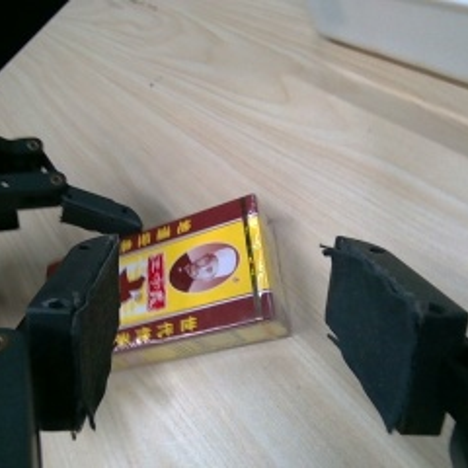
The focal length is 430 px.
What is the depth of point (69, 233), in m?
0.275
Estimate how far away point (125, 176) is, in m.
0.274
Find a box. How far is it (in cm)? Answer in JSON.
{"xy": [201, 301], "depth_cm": 17.3}
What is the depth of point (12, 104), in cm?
41.3
